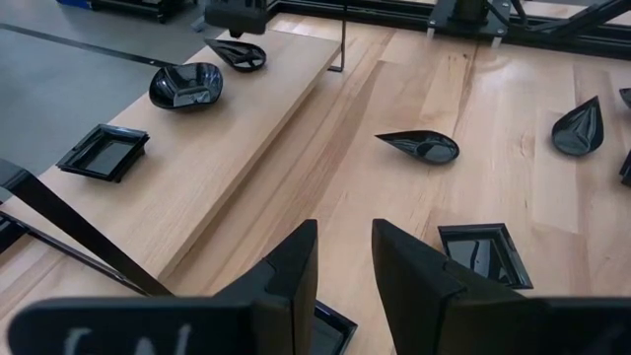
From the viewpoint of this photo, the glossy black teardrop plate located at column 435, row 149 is 0.36 m away.
